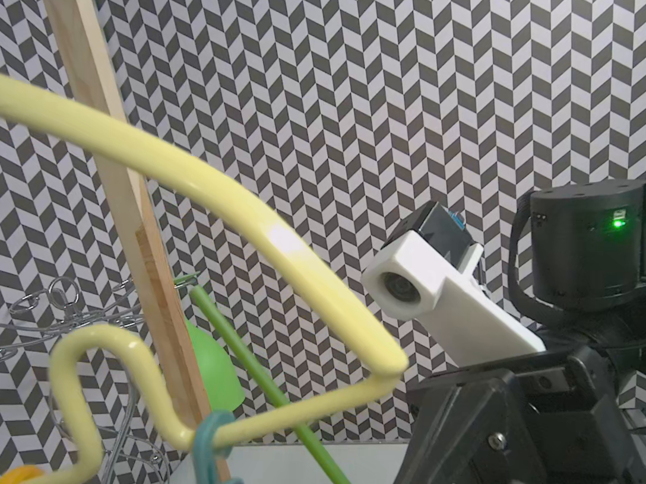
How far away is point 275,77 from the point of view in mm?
597

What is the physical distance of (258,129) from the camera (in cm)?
61.7

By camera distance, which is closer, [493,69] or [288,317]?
[493,69]

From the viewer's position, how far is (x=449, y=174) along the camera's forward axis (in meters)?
0.581

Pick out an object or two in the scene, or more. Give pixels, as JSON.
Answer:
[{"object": "clothes hanger", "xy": [119, 136]}]

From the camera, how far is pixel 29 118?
0.229ft

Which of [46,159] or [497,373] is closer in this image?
[497,373]

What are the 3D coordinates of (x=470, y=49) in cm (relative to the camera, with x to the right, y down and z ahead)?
(20.2, -24.0, 54.0)

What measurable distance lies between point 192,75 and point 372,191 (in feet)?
1.011

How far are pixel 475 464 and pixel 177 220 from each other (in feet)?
1.976

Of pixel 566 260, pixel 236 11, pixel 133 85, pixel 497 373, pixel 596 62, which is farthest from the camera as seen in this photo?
pixel 133 85

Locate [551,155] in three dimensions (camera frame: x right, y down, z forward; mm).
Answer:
(323, -112, 546)

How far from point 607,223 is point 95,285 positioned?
0.612 m

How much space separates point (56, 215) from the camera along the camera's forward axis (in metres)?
0.545

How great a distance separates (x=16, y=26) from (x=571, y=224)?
64.0 cm

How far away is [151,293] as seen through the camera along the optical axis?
28.6 centimetres

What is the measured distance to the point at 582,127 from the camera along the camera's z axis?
0.528m

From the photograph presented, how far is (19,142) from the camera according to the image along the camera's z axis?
51.3 cm
